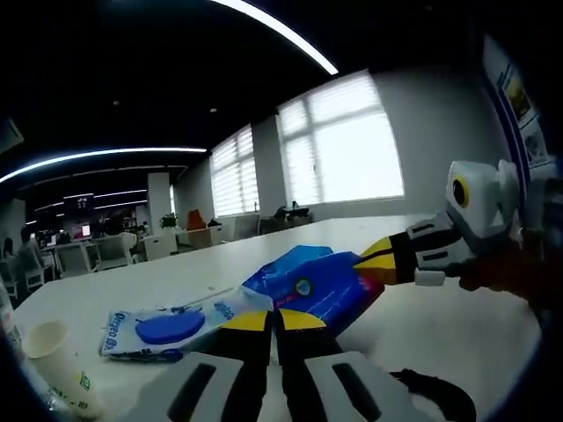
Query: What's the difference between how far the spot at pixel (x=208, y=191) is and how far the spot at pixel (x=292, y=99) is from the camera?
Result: approx. 183 centimetres
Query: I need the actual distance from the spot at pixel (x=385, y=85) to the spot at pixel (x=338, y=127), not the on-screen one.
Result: approx. 93 centimetres
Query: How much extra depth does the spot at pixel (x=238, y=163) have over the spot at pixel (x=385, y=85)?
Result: approx. 209 centimetres
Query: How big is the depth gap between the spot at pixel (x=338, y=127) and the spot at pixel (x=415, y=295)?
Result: approx. 196 centimetres
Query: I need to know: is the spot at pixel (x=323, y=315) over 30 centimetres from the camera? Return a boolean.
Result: false
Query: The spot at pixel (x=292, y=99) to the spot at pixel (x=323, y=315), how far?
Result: approx. 327 centimetres
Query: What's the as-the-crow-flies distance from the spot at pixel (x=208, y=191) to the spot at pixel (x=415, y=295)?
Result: approx. 475 centimetres
